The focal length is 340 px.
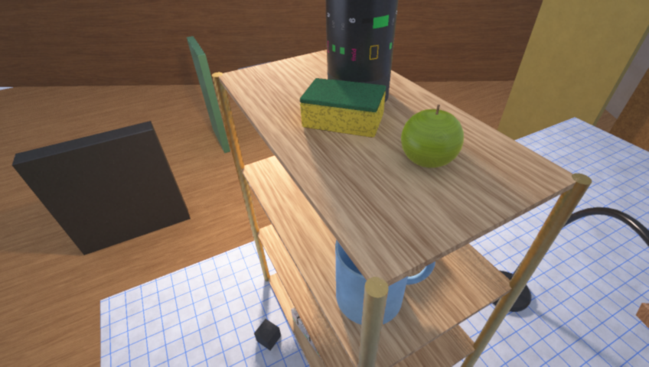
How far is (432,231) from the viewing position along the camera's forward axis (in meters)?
0.302

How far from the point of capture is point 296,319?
829 millimetres

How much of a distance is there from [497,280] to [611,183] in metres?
1.079

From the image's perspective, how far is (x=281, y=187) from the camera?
0.647m

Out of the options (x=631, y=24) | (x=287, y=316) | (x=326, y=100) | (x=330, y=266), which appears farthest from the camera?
(x=631, y=24)

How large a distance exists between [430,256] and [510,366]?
68.9 cm

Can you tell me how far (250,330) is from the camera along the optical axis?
852 millimetres

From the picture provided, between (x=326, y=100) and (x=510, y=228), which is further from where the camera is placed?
(x=510, y=228)

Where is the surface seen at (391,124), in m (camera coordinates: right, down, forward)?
(0.085, -0.076, 0.437)

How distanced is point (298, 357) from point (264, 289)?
208 millimetres

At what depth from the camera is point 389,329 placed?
0.436m

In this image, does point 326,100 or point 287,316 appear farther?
point 287,316

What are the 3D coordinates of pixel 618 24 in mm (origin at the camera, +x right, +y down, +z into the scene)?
(1542, -836, 1793)

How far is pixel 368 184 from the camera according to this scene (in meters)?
0.351

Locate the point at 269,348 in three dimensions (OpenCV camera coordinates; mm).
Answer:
(-131, 389, 806)

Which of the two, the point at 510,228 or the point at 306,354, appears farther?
the point at 510,228

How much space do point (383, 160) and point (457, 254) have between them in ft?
0.777

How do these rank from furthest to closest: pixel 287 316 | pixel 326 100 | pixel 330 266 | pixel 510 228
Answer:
pixel 510 228, pixel 287 316, pixel 330 266, pixel 326 100

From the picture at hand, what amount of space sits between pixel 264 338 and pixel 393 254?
623 millimetres

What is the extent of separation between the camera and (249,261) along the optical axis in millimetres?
1008

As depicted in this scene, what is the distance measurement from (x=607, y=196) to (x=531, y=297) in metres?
0.572

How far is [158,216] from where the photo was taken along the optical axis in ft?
7.072

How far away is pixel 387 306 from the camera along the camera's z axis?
1.354 feet
